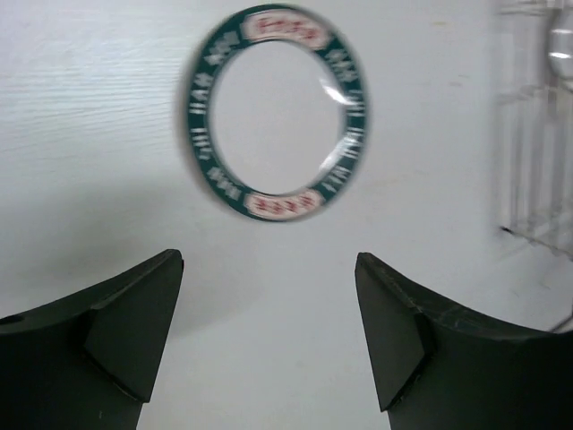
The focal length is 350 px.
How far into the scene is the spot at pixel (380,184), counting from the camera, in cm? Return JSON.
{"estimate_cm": 38.8}

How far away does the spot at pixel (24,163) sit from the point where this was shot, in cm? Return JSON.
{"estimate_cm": 23.1}

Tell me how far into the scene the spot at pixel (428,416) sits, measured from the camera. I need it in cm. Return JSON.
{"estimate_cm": 7.7}

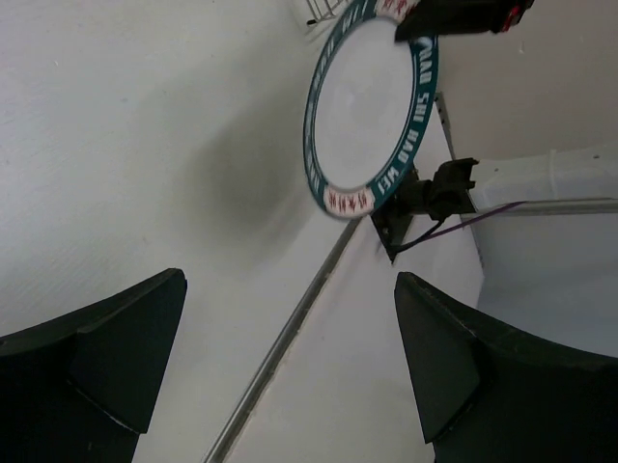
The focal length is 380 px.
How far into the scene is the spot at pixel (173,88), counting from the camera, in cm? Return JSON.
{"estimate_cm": 35.5}

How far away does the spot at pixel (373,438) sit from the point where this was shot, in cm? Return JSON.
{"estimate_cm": 62.9}

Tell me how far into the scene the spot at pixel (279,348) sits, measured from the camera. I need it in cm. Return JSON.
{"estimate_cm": 46.4}

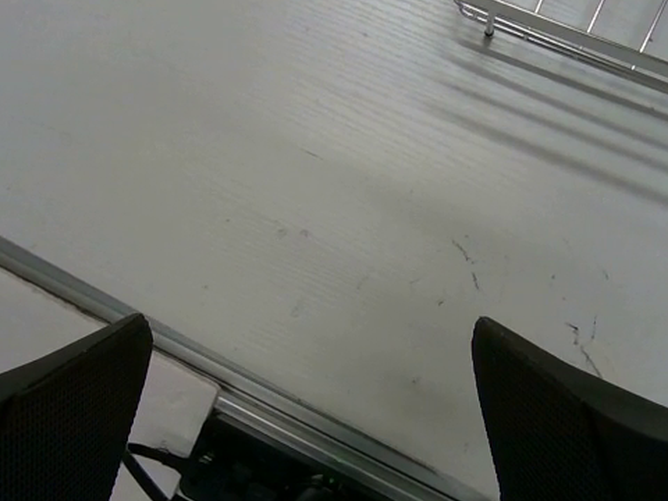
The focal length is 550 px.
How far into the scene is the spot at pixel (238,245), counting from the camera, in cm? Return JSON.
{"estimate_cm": 37.6}

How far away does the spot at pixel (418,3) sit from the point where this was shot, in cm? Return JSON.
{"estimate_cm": 33.9}

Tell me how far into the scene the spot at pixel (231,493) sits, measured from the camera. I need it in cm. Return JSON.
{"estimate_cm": 39.3}

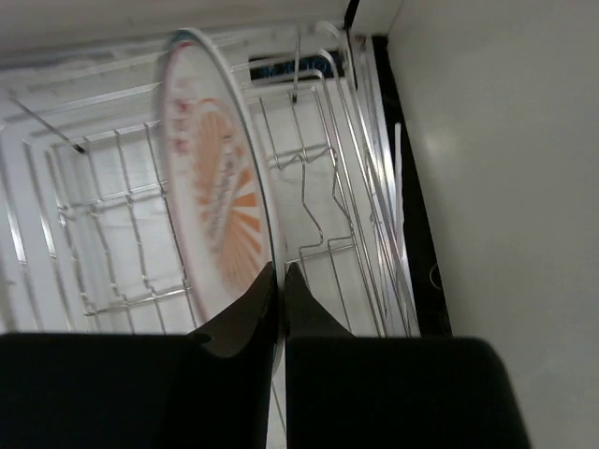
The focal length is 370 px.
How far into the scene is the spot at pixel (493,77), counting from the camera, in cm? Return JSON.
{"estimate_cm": 28.3}

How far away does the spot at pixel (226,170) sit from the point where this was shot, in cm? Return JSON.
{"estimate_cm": 18.2}

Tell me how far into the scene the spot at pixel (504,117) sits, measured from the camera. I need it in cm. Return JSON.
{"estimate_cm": 27.9}

